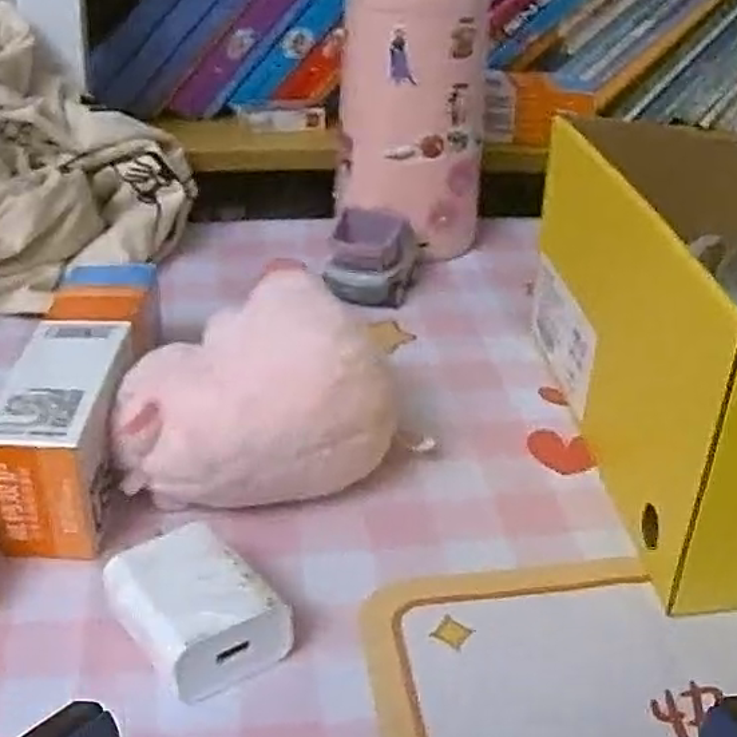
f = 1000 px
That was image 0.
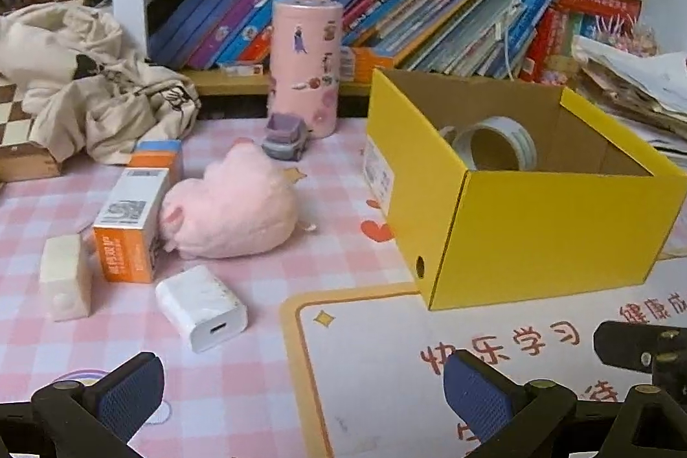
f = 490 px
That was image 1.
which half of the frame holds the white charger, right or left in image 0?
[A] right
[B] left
B
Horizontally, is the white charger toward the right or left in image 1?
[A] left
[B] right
A
